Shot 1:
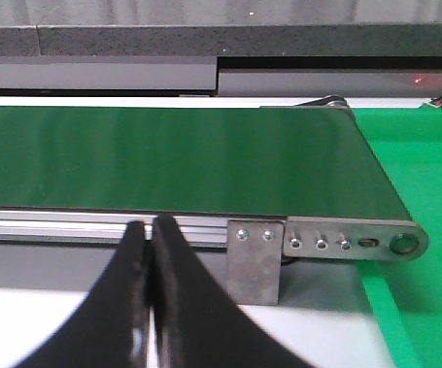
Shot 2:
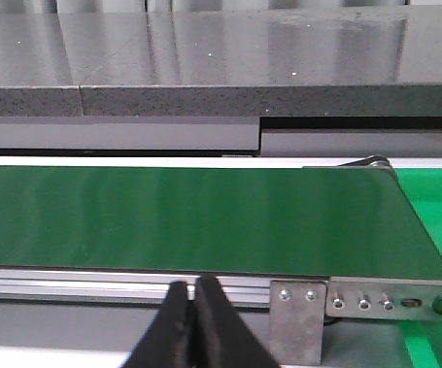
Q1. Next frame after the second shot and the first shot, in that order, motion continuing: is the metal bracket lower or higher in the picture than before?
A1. Higher.

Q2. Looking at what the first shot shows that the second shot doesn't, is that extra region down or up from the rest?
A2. Down.

